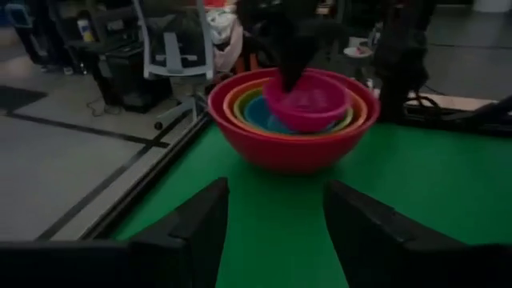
Compare the orange bowl located at 253,85 and the red bowl located at 285,156: which one is closer to the gripper's fingertips?
1: the orange bowl
2: the red bowl
2: the red bowl
Should the gripper move right or left so that it ends up farther from the pink bowl located at 328,98?
1: right
2: left
2: left
After a forward step of 0.66 m, would the gripper's fingertips sit beyond the pink bowl located at 328,98?
1: Yes
2: No
1: Yes
In the frame, which way do you look from the red bowl located at 285,156 to find the pink bowl located at 328,98: down or up?
1: up
2: down
1: up
